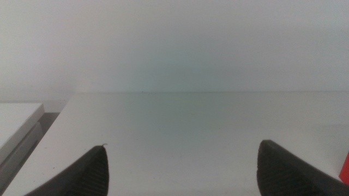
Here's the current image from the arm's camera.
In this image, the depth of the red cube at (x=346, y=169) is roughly 35.5 cm.
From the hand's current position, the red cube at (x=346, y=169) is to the right.
